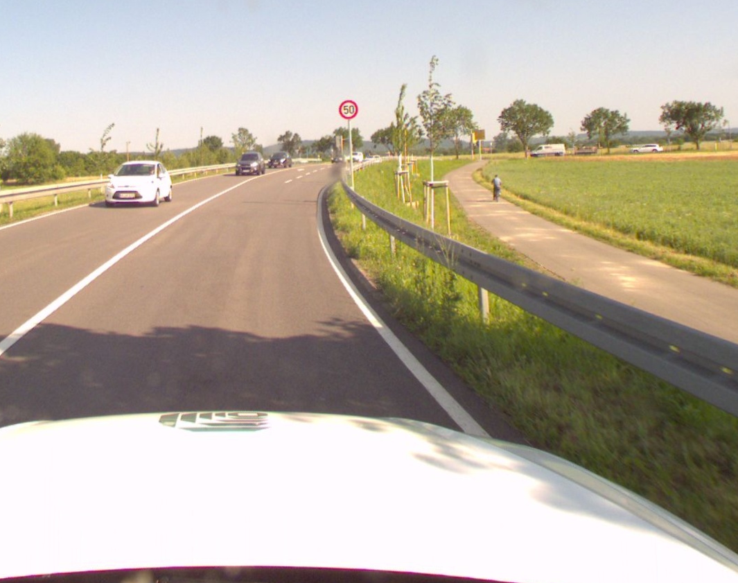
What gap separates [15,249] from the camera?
1037 cm

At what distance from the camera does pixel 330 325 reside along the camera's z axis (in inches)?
251

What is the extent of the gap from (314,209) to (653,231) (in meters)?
11.9

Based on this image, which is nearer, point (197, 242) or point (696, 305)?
point (197, 242)

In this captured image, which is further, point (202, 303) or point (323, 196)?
point (323, 196)

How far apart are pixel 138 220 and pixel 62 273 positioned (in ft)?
24.2

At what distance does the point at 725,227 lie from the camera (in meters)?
24.1

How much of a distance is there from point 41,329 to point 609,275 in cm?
1543

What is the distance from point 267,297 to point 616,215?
83.0 feet

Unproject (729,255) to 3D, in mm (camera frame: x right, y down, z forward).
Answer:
(8831, -1133, 20091)

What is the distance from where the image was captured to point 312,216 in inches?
669

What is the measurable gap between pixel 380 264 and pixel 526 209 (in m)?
29.5

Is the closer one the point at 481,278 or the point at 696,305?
the point at 481,278

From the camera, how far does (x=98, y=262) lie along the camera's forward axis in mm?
9325

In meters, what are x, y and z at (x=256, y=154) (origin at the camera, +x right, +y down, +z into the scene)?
(-8.60, -10.14, 50.44)

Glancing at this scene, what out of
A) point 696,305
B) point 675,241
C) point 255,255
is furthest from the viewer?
point 675,241

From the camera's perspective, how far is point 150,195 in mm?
20418

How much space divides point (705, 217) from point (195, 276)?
24131 mm

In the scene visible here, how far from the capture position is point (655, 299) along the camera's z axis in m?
15.9

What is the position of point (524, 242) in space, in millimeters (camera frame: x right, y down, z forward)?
(4869, -1717, 24359)

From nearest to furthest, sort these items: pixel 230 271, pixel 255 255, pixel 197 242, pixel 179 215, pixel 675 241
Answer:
pixel 230 271 < pixel 255 255 < pixel 197 242 < pixel 179 215 < pixel 675 241

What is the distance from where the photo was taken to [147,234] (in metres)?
12.8

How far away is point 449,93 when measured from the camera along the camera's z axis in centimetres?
1974
